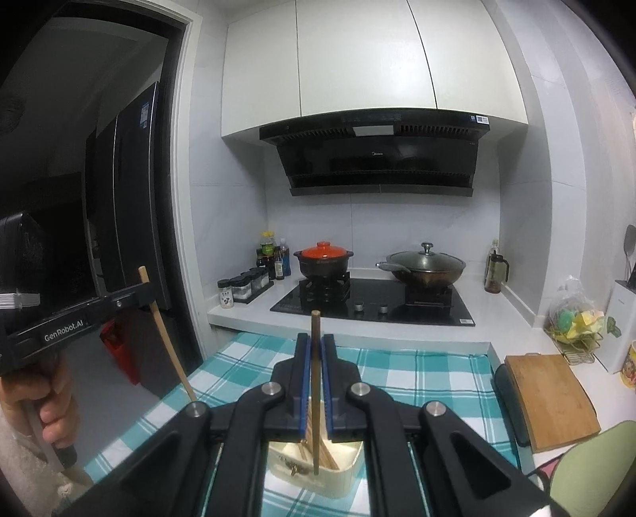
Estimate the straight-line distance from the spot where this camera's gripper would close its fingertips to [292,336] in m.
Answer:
0.686

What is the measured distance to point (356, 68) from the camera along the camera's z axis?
635 mm

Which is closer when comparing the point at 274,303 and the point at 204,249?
the point at 204,249

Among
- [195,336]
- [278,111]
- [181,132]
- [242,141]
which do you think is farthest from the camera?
[242,141]

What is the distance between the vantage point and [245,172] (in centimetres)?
109.2

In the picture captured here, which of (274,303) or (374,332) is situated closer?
(374,332)

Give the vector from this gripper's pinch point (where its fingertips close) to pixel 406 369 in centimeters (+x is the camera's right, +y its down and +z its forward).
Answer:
(25.6, 22.4, 47.9)

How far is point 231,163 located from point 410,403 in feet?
3.685

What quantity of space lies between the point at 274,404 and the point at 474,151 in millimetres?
1083

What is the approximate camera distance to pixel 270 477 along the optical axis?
12.80 inches

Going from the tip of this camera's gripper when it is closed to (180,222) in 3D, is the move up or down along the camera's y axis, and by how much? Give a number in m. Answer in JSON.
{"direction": "up", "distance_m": 0.219}

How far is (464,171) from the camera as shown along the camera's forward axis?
82.0 cm

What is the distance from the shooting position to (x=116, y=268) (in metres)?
1.057

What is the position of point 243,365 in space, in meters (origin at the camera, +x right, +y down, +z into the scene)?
(-0.209, 0.268, 0.669)

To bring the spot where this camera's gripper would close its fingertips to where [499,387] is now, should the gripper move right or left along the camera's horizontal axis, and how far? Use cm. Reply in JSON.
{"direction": "right", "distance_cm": 46.0}

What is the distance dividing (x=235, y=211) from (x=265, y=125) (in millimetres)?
416

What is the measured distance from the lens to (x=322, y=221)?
1248mm

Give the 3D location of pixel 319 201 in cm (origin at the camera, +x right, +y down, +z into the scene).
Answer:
(2.7, -37.9, 122.0)

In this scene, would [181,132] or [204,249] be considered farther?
[204,249]

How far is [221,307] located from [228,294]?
70 millimetres

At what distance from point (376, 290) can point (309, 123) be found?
736 mm

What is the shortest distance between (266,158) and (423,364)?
1.244m

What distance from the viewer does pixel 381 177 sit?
3.261 ft

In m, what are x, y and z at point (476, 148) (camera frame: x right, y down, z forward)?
(0.653, -0.508, 0.724)

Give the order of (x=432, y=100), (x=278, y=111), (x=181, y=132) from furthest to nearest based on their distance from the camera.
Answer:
(x=278, y=111) → (x=181, y=132) → (x=432, y=100)

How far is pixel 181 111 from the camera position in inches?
25.11

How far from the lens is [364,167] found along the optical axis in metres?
0.961
